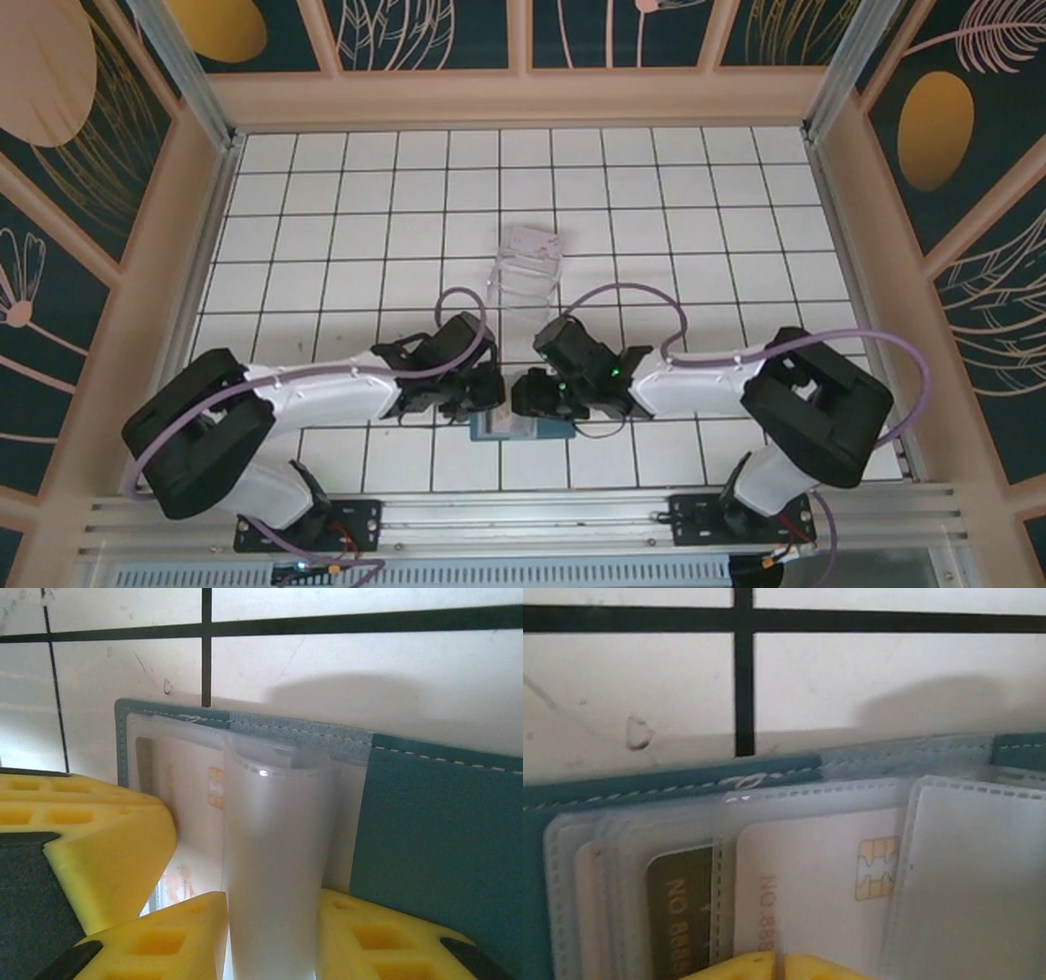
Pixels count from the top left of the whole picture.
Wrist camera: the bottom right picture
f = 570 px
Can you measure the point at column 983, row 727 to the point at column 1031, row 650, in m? The distance is about 0.021 m.
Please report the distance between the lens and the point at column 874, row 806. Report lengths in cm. Maybe 10.0 cm.
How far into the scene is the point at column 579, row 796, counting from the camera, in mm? It's 83 mm away.
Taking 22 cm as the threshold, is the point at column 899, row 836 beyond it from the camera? No.
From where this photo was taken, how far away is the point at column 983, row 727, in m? It's 0.124 m away.
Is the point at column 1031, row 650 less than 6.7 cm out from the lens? No.
